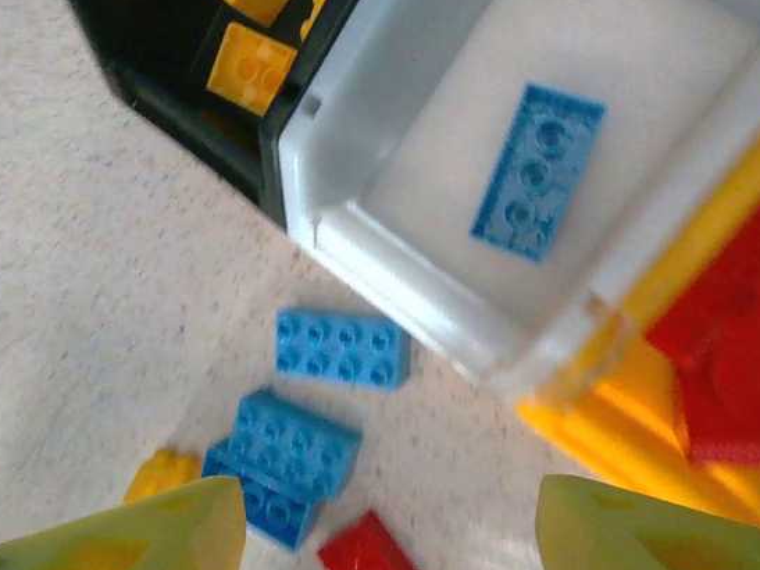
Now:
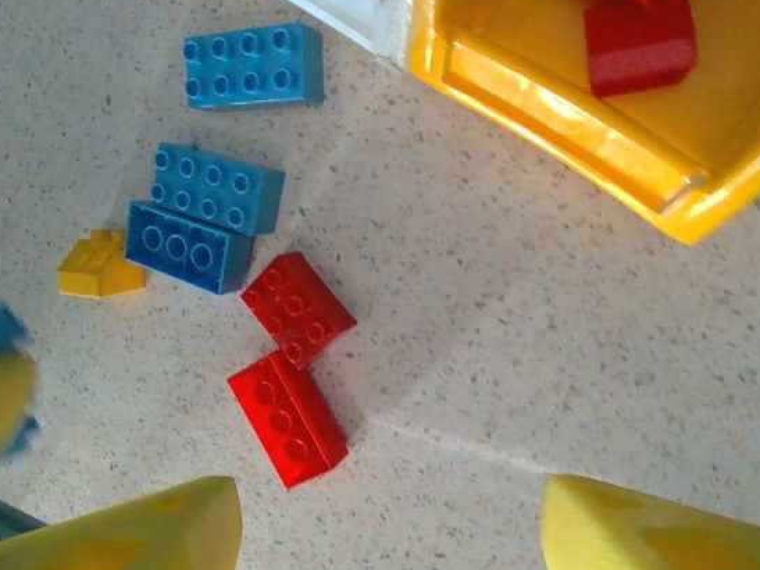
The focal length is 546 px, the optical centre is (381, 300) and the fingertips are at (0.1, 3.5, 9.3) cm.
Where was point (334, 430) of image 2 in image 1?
out of view
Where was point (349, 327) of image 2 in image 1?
out of view
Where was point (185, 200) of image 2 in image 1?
[265, 460]
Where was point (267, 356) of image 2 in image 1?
out of view
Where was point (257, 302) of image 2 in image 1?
[334, 568]
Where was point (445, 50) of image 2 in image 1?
[558, 419]
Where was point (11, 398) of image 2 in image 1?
out of view
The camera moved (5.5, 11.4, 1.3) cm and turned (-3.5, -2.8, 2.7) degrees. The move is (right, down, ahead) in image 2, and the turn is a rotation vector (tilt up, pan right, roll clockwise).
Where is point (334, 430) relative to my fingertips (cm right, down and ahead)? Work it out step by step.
In image 1: out of view, so can't triangulate
Depth ≈ 27.3 cm
Right of the camera = (x − centre x) × depth ÷ focal length = (334 − 381) × 27.3 ÷ 546 = -2.4 cm
Down from the camera = (y − centre y) × depth ÷ focal length = (430 − 300) × 27.3 ÷ 546 = 6.5 cm
From the fingertips = (right, down, depth) − fingertips = (-2.4, 6.5, 27.3) − (0.1, 3.5, 9.3) = (-2.5, 3.0, 18.0) cm
If I closed now, would that point be between the fingertips? no
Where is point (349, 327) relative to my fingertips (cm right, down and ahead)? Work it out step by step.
In image 1: out of view, so can't triangulate
Depth ≈ 26.0 cm
Right of the camera = (x − centre x) × depth ÷ focal length = (349 − 381) × 26.0 ÷ 546 = -1.5 cm
Down from the camera = (y − centre y) × depth ÷ focal length = (327 − 300) × 26.0 ÷ 546 = 1.3 cm
From the fingertips = (right, down, depth) − fingertips = (-1.5, 1.3, 26.0) − (0.1, 3.5, 9.3) = (-1.6, -2.2, 16.7) cm
If I closed now, would that point be between the fingertips? no
